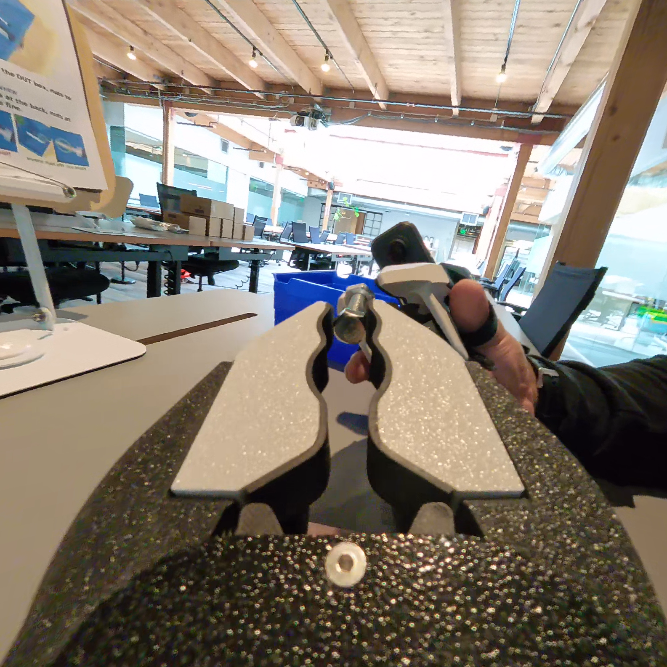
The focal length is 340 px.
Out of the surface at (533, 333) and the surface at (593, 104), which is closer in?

surface at (533, 333)

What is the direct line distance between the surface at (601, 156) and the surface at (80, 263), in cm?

286

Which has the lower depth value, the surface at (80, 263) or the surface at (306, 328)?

surface at (306, 328)

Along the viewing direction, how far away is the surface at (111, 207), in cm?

180

